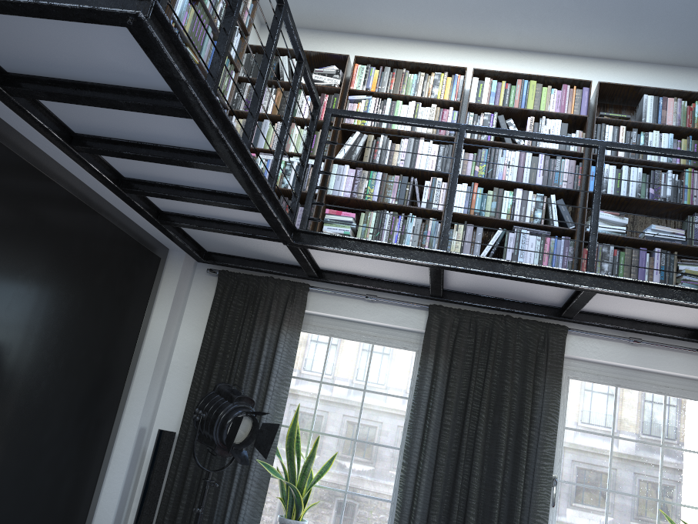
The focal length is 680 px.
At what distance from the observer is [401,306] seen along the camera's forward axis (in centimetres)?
485

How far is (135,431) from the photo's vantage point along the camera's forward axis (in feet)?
15.1

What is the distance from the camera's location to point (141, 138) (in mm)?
3118

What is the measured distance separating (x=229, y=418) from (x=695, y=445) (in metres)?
3.03

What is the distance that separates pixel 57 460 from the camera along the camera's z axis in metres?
3.91

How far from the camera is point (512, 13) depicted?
4873 mm

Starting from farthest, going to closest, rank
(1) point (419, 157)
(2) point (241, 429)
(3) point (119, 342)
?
(1) point (419, 157) > (3) point (119, 342) > (2) point (241, 429)

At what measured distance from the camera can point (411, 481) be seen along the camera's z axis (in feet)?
14.6

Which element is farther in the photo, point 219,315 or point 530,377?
point 219,315

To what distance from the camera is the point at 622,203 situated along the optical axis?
4.68 meters

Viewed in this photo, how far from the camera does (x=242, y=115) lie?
5186 mm

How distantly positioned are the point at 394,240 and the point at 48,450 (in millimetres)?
2468

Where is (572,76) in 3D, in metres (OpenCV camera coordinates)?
(1.73, -1.43, 5.18)

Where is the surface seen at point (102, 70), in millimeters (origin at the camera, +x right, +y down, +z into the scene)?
(-915, -712, 2517)

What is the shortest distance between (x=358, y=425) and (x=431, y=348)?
75 centimetres

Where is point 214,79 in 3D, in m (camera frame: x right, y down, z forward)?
(-0.52, -0.70, 2.60)

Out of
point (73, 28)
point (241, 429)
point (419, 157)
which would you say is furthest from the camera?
point (419, 157)

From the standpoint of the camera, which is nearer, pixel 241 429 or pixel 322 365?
pixel 241 429

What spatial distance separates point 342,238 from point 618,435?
2.31m

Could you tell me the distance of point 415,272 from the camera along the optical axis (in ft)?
14.8

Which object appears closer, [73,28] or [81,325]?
[73,28]

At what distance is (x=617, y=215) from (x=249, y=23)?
112 inches

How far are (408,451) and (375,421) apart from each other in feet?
1.23
